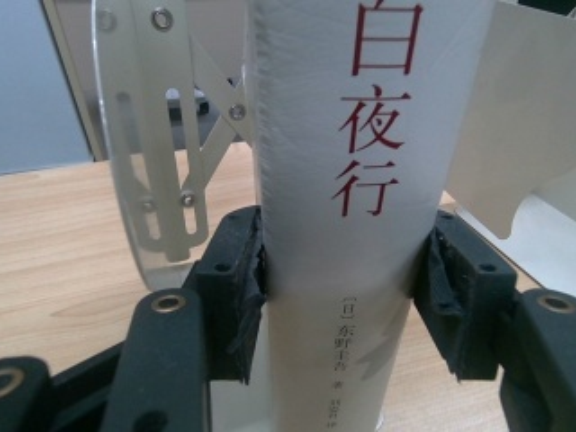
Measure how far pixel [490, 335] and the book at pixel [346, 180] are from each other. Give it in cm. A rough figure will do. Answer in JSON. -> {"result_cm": 4}
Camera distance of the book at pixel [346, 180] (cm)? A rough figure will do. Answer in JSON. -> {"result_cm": 7}
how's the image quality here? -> a bit soft and grainy
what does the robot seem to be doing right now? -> gripping a book by its spine
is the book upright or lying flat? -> The book is upright, with its spine facing the camera.
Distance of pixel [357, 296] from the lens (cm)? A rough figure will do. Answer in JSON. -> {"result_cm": 9}
